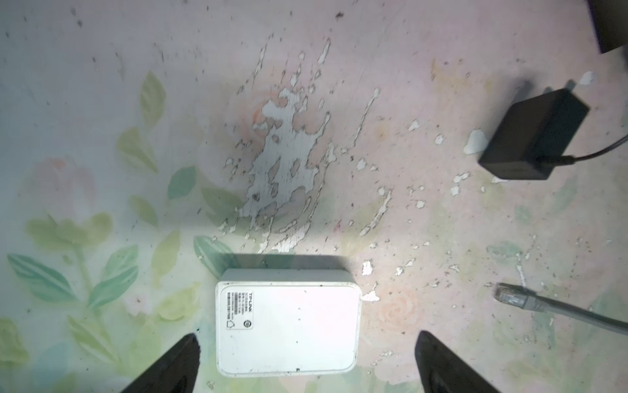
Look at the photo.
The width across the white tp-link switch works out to 10.3 cm.
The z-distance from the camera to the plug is 19.0 cm.
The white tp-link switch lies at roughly 16.0 cm from the camera.
